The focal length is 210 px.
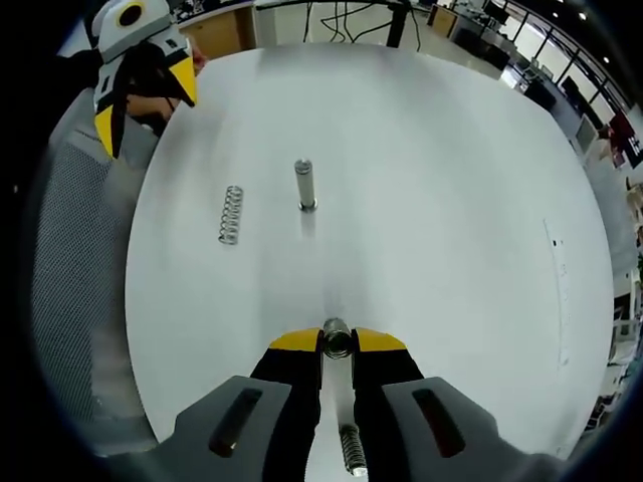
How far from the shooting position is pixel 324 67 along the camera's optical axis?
0.272m

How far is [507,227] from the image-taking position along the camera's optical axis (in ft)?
0.627

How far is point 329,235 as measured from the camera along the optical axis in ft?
0.583

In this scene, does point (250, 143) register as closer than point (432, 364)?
No

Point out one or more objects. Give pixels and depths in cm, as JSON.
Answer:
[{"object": "spring", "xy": [337, 338], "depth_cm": 10.7}]

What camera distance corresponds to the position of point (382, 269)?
6.69 inches

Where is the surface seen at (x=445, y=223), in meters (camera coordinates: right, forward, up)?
(0.113, 0.187, 0.012)

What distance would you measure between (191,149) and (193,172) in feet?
0.140

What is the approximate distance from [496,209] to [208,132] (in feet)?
1.222

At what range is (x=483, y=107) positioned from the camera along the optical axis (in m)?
0.276

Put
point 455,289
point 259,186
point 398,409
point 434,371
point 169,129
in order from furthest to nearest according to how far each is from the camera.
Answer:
1. point 169,129
2. point 259,186
3. point 455,289
4. point 434,371
5. point 398,409

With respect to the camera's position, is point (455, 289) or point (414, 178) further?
point (414, 178)

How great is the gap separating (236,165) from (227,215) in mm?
59

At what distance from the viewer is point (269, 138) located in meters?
0.212

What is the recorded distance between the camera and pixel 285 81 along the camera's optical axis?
9.98 inches

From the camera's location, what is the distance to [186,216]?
0.178m

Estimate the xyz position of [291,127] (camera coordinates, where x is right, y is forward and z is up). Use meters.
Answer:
(-0.045, 0.218, 0.124)

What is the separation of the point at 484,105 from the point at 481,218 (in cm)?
29.3
